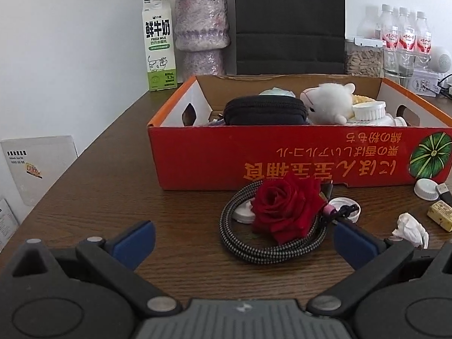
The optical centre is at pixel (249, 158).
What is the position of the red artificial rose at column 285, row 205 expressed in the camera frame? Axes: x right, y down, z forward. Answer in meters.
(0.029, 0.038, 0.198)
